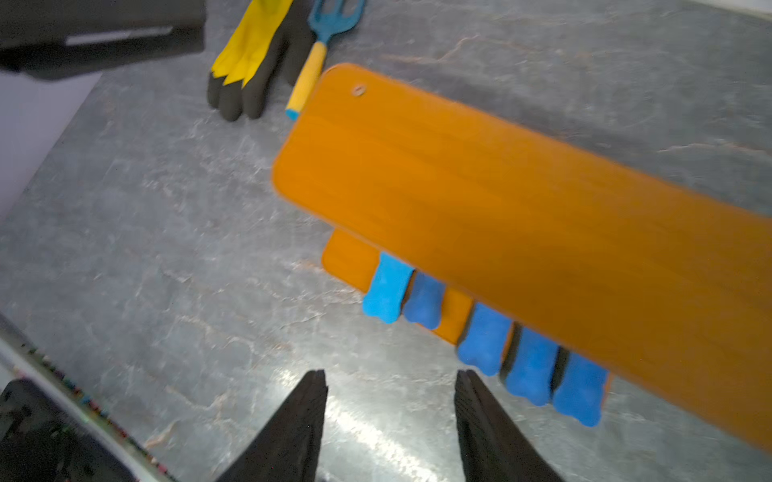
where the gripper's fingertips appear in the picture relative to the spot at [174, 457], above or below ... above
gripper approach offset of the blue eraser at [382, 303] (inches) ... 5.5
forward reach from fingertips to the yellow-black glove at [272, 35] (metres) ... 0.350
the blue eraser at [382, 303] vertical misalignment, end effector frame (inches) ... 3.2 down
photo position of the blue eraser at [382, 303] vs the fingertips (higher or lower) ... higher
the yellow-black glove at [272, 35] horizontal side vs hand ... left
